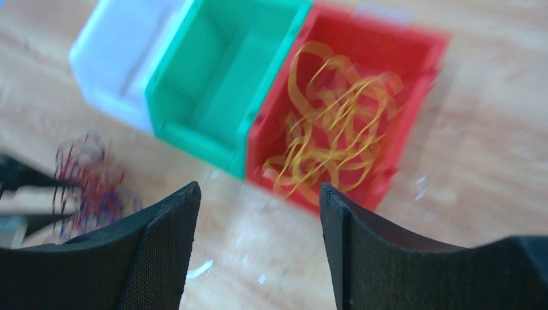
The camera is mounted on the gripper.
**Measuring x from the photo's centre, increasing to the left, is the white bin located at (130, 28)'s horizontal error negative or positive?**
positive

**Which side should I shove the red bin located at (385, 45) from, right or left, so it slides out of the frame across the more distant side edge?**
right

